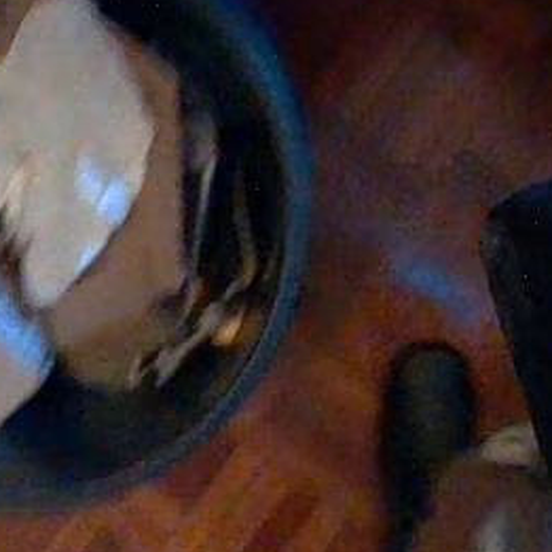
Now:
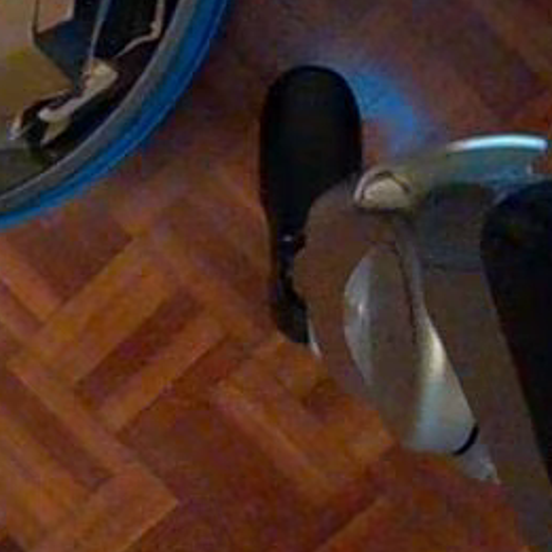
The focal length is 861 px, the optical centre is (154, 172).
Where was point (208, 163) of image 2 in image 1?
[299, 357]
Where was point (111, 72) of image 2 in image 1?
[216, 316]
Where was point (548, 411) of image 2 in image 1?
on the gripper
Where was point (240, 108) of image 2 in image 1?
[320, 301]
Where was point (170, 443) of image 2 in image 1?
out of view
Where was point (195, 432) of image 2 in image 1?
out of view
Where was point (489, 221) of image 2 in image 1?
on the gripper
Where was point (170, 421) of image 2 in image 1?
out of view
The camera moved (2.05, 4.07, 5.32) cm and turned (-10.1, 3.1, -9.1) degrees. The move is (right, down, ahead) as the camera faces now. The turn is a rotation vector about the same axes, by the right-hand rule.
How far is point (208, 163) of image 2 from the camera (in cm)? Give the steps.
Same point in image 1: (299, 357)
Lens distortion: small
Corrected for the turn = (299, 357) rotated by (10.1, -3.1, 9.1) degrees = (230, 219)
Shift in y = 219 − 163 = 56 px
Pixels from centre = 219 − 172 = 47 px
Depth = (focal length × move down − pixels from centre × move ahead) ÷ shift = (861 × 4.07 − 47 × 5.32) ÷ 56 = (3504.27 − 250.04) ÷ 56 = 3254.23 ÷ 56 = 58.1 cm
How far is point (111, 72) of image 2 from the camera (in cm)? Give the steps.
Same point in image 1: (216, 316)
Lens distortion: small
Corrected for the turn = (216, 316) rotated by (10.1, -3.1, 9.1) degrees = (158, 168)
Shift in y = 168 − 72 = 96 px
Pixels from centre = 168 − 172 = -4 px
Depth = (focal length × move down − pixels from centre × move ahead) ÷ shift = (861 × 4.07 − (-4) × 5.32) ÷ 96 = (3504.27 − (-21.28)) ÷ 96 = 3525.55 ÷ 96 = 36.7 cm
